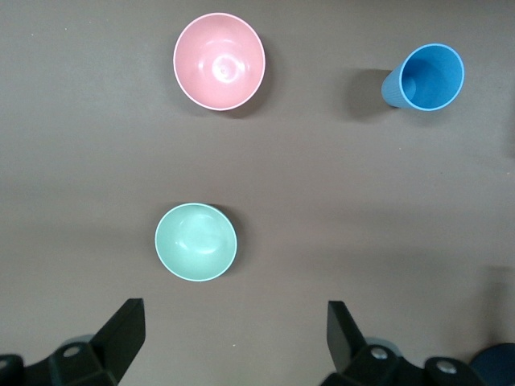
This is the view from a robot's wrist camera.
> Tell me how wide the pink bowl at (219,54) is. Measure in inches. Digits only.
5.3
> Please estimate how far the pink bowl at (219,54) lies from the green bowl at (195,236). Measure in inches. Digits only.
12.2
> Tell me the distance from the viewpoint to the pink bowl at (219,54). Measure in inches. Digits only.
19.1
> What's the green bowl at (195,236)'s width, in inches? Digits only.
5.4
